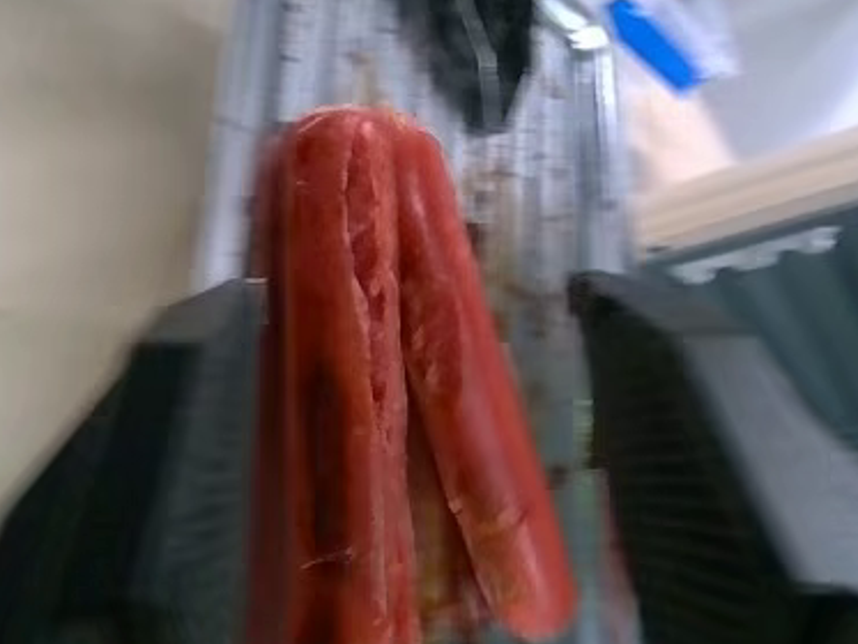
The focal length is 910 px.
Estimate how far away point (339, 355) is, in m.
0.120
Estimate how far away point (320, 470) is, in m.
0.114
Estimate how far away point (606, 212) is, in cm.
23.0
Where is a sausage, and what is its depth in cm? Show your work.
Position in the image: (463, 387)
Opposite edges: (398, 182), (542, 638)
Apparent size = √((542 - 398)² + (638 - 182)²) = 478 px
Real size ≈ 6.8 cm
Depth = focal length × real size / apparent size = 910 × 6.8 / 478 = 12.9 cm
